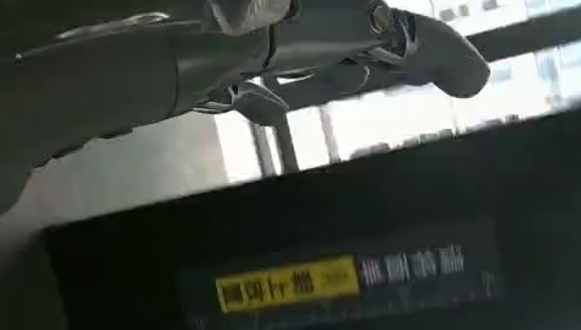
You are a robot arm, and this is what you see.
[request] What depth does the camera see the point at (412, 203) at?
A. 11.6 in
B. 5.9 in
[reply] A
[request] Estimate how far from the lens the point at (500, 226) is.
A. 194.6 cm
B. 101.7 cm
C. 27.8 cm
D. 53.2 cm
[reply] C
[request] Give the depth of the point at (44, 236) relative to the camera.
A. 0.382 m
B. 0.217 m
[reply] A
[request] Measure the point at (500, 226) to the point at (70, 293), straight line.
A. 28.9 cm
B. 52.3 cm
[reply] A
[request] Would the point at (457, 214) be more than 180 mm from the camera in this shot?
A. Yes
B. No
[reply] A
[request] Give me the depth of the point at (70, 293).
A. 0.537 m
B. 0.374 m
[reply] B
